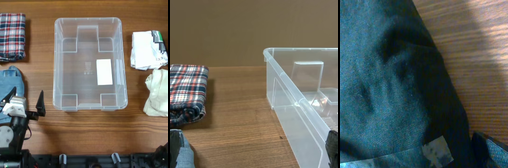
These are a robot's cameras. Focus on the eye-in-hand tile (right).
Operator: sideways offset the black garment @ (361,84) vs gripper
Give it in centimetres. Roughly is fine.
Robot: 2 left
